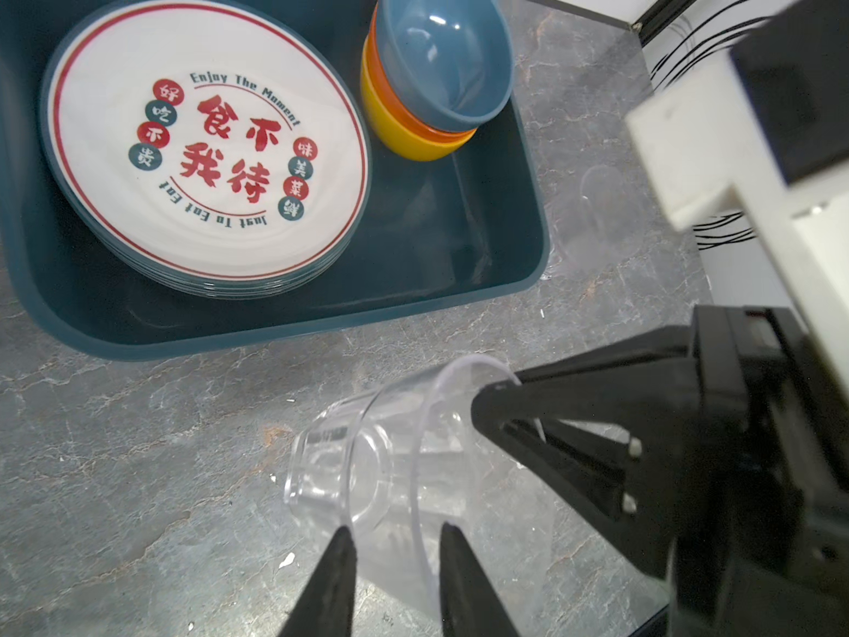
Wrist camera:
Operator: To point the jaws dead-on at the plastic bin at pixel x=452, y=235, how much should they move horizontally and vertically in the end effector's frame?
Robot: right 0.057 meters, up 0.008 meters
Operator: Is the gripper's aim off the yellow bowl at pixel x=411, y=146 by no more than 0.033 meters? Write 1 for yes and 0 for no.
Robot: 0
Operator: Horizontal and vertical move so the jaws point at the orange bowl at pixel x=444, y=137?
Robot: right 0.041 meters, up 0.088 meters
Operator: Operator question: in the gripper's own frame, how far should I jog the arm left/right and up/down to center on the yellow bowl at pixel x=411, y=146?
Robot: right 0.015 meters, up 0.082 meters
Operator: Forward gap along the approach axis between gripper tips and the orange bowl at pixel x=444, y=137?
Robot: 0.265 meters
